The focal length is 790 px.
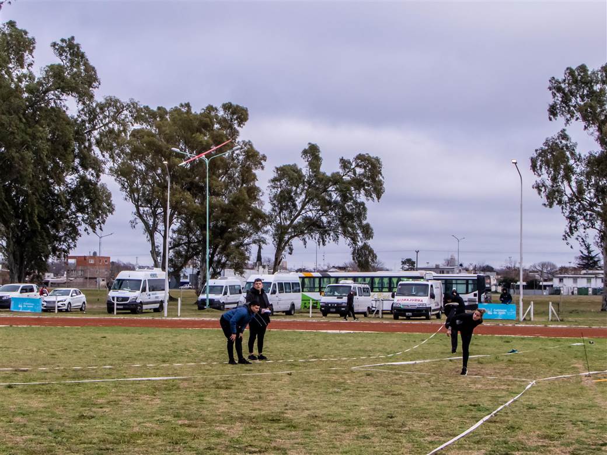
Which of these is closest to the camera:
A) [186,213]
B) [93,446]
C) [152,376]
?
[93,446]

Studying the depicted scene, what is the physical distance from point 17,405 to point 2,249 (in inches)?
2176

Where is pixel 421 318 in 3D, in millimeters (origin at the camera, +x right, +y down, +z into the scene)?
(7089, 5443, 47250)

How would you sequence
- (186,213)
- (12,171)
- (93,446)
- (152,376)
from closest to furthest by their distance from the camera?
(93,446), (152,376), (12,171), (186,213)

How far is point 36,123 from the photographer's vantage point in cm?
5466

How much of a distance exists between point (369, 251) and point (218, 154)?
56.7ft

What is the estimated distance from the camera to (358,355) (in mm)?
19250

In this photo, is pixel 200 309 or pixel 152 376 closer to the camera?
pixel 152 376

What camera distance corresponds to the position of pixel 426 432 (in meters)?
9.18

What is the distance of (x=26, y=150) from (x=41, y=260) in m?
11.2

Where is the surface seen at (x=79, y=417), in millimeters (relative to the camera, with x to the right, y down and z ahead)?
(-2781, 2361, 9789)

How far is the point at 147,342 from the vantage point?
902 inches

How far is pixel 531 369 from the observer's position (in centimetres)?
1655

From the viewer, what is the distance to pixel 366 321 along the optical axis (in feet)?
133

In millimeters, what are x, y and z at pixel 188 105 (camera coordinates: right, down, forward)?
(-9849, -10398, 67312)

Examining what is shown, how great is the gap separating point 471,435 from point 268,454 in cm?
252

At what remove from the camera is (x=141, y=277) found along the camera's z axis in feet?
162

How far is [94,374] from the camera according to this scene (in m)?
14.3

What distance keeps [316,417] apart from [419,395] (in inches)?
109

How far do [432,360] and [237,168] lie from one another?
5005cm

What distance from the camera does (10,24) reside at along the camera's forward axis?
179 feet

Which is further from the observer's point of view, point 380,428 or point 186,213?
point 186,213

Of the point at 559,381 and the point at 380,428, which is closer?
the point at 380,428
